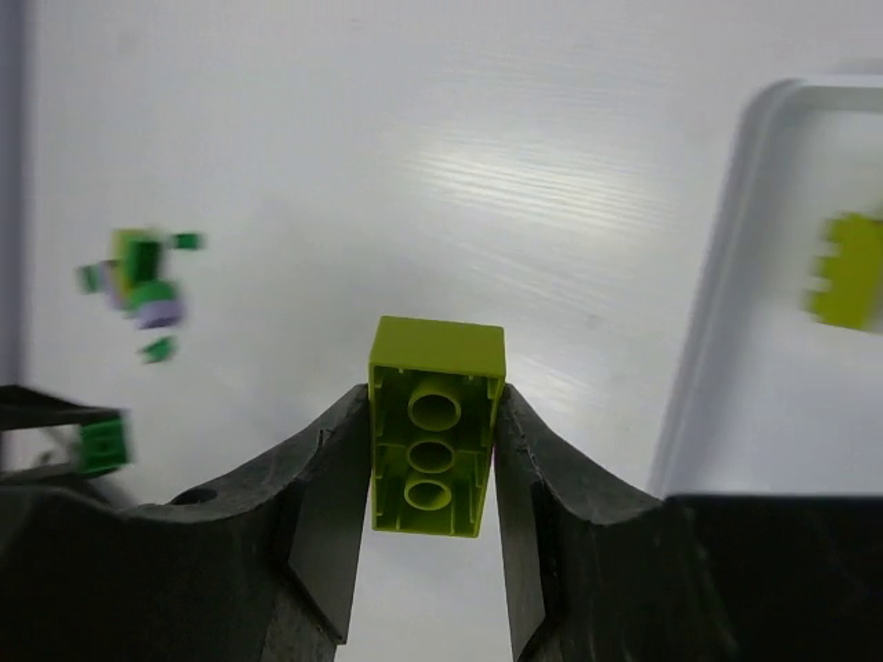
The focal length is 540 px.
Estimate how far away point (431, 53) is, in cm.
36.2
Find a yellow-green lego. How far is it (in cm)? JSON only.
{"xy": [436, 373], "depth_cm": 13.3}
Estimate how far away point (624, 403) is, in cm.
31.5
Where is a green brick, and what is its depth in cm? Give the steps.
Location: (102, 451)
Edges: (98, 424), (105, 473)
Apparent size = √((105 - 98)² + (473 - 424)²) = 49 px
Real size ≈ 3.4 cm
Distance from the camera = focal length · real size / apparent size = 540 · 3.4 / 49 = 37.5 cm
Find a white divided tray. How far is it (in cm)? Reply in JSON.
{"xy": [777, 406], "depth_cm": 26.9}
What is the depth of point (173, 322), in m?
0.562
